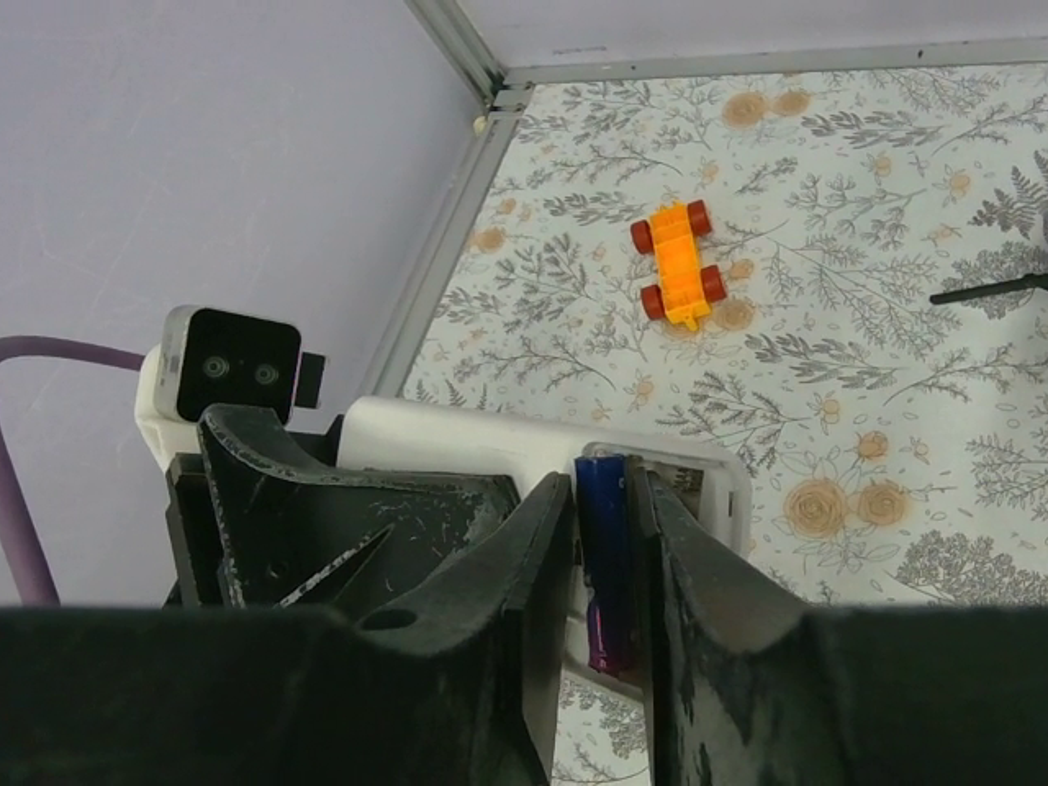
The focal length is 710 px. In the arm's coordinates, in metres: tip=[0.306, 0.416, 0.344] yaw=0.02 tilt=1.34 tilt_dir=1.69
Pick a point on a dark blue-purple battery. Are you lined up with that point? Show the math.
Dark blue-purple battery: pixel (600, 474)
Going straight down, the gripper lands at: (823, 649)
Offset right in the picture ≈ 0.005 m, after correcting for the viewing angle (in raw pixels, the point is left of the landing spot)
Offset up in the picture ≈ -0.001 m
Picture right, in the arm's axes = (cos(yaw), sin(yaw)) = (cos(0.02), sin(0.02)) = (1.000, 0.020)
Picture up, in the arm's axes = (-sin(yaw), cos(yaw)) = (-0.020, 1.000)
Move = offset right × picture right + offset up × picture up = 0.005 × (1.000, 0.020) + (-0.001) × (-0.020, 1.000) = (0.005, -0.001) m
Goal = tip + move = (0.306, 0.416) + (0.005, -0.001) = (0.311, 0.415) m
Length of the move = √(0.005² + (-0.001)²) = 0.005 m
Lined up (within 0.02 m)? 0.005 < 0.02, so yes
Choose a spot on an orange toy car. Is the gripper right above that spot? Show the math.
Orange toy car: pixel (677, 298)
Going straight down, the gripper lands at: (823, 649)
Offset right in the picture ≈ -0.070 m
Offset up in the picture ≈ 0.253 m
Picture right, in the arm's axes = (cos(yaw), sin(yaw)) = (cos(0.02), sin(0.02)) = (1.000, 0.020)
Picture up, in the arm's axes = (-sin(yaw), cos(yaw)) = (-0.020, 1.000)
Move = offset right × picture right + offset up × picture up = -0.070 × (1.000, 0.020) + 0.253 × (-0.020, 1.000) = (-0.075, 0.252) m
Goal = tip + move = (0.306, 0.416) + (-0.075, 0.252) = (0.231, 0.668) m
Length of the move = √((-0.075)² + 0.252²) = 0.263 m
Lined up (within 0.02 m)? 0.263 ≥ 0.02, so no
